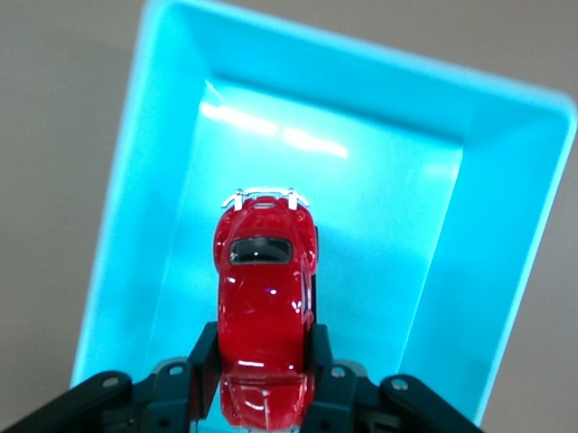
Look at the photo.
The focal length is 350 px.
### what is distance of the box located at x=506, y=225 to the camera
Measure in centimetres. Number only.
22.1

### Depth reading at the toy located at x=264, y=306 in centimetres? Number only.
13.4

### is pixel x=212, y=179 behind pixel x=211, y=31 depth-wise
yes

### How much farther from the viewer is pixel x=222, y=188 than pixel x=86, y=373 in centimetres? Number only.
6.9

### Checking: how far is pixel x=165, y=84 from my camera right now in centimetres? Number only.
21.1

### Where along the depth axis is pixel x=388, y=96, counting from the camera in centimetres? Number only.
23.1

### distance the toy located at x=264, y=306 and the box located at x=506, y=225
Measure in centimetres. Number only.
17.4

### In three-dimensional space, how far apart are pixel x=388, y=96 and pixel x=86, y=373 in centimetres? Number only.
26.7

